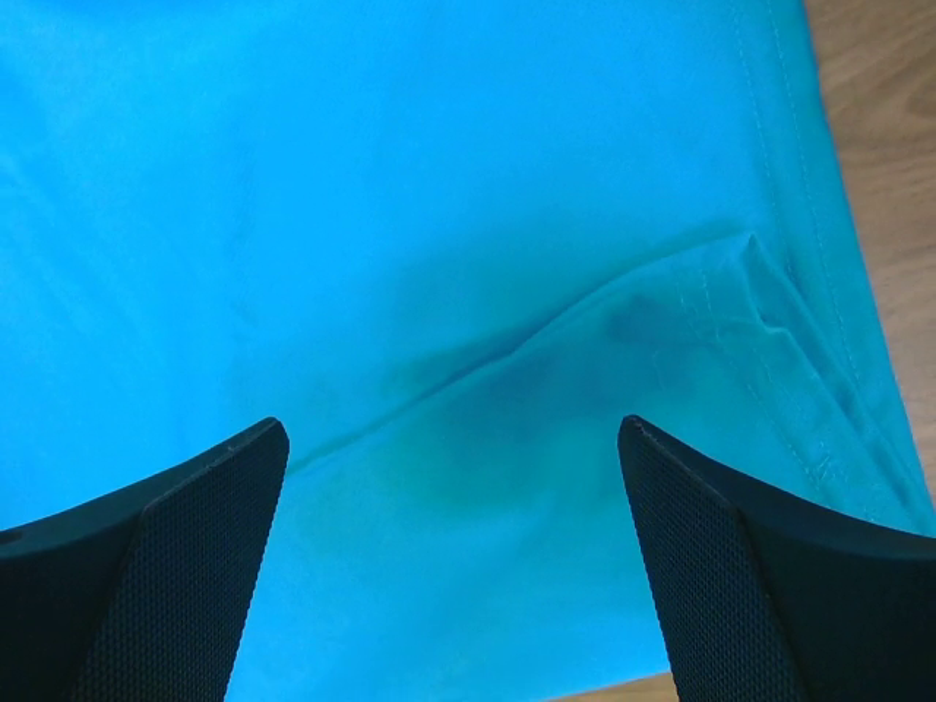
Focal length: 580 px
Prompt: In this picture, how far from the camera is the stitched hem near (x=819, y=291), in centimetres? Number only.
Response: 16.5

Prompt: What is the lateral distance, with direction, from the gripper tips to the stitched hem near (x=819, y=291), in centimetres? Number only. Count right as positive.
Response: +10.7

